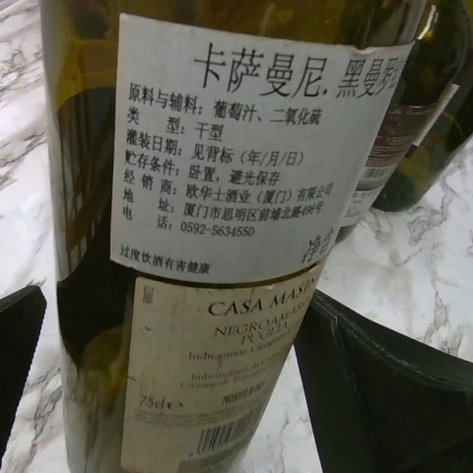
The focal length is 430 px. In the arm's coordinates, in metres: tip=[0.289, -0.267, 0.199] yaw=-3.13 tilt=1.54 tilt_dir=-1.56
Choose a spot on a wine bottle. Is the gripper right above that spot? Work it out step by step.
Wine bottle: at (438, 53)
Going straight down, the gripper lands at: (158, 434)
Offset right in the image ≈ 0.161 m
Offset up in the image ≈ 0.168 m
Image right, in the arm's axes = (cos(yaw), sin(yaw)) = (cos(-3.13), sin(-3.13)) = (-1.000, -0.012)
Image up, in the arm's axes = (-sin(yaw), cos(yaw)) = (0.012, -1.000)
Move = offset right * image right + offset up * image up = 0.161 * (-1.000, -0.012) + 0.168 * (0.012, -1.000) = (-0.159, -0.170) m
Goal = tip + move = (0.289, -0.267) + (-0.159, -0.170) = (0.130, -0.437) m
Distance to move = sqrt((-0.159)^2 + (-0.170)^2) = 0.233 m
Lined up (within 0.02 m)? 0.233 >= 0.02, so no
